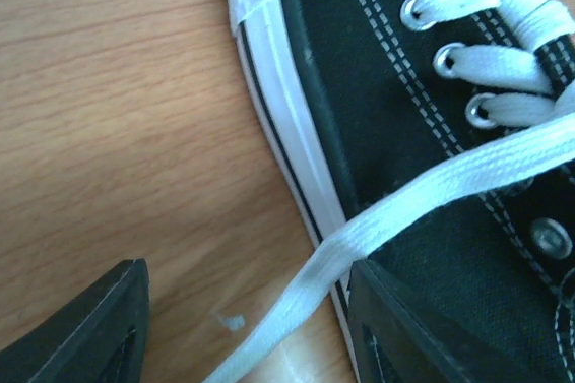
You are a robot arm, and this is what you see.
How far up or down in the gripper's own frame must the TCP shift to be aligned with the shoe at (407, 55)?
Move 47 millimetres up.

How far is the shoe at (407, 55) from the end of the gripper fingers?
Something like 74 millimetres.

